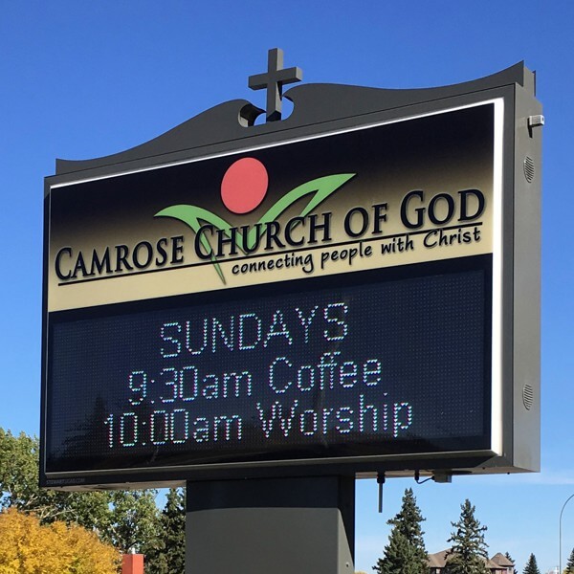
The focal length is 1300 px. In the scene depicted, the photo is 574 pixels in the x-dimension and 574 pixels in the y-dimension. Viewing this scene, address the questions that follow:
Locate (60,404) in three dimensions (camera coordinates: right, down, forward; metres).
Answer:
(-2.39, 1.24, 13.74)

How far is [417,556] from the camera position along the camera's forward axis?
59750mm

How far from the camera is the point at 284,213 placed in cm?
1263

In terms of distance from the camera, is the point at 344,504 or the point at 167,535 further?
the point at 167,535

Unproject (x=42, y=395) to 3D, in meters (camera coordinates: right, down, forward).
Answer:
(-2.63, 1.17, 13.97)

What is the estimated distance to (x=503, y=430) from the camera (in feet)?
35.9

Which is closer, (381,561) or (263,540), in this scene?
(263,540)

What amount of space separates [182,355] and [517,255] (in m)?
3.54

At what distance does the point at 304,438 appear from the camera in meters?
12.0

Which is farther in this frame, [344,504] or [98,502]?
[98,502]

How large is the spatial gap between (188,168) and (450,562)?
58.7 meters

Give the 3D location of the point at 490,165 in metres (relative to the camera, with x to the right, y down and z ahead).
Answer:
(1.78, -1.07, 11.39)

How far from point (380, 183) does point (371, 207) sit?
0.77 feet

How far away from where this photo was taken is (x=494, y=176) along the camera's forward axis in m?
11.3

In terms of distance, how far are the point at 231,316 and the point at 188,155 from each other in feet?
6.24

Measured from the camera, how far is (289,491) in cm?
1239

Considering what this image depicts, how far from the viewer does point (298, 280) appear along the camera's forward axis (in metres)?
12.3

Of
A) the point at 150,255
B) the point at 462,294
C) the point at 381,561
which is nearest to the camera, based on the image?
the point at 462,294

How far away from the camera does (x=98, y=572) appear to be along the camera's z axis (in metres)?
37.3

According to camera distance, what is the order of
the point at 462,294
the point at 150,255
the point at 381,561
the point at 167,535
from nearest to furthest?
1. the point at 462,294
2. the point at 150,255
3. the point at 167,535
4. the point at 381,561

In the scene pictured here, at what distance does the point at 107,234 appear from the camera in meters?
13.9

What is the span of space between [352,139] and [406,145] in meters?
0.60

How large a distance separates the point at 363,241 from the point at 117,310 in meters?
2.94
